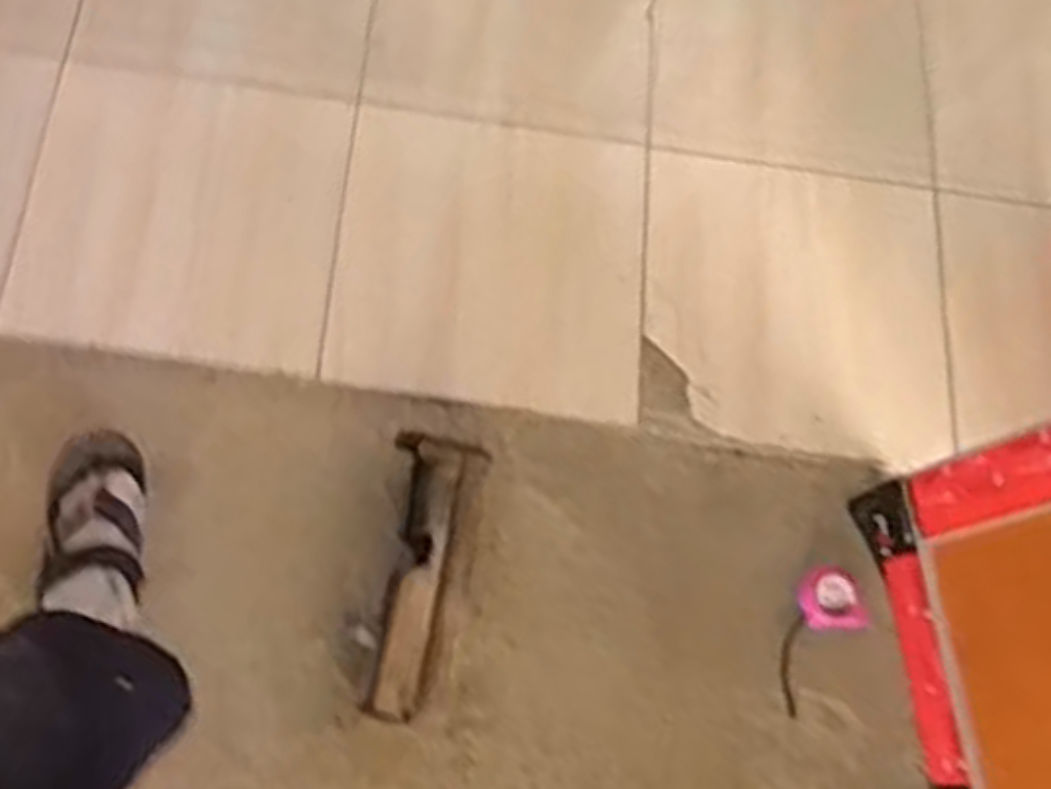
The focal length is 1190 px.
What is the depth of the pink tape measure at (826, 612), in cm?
138.9
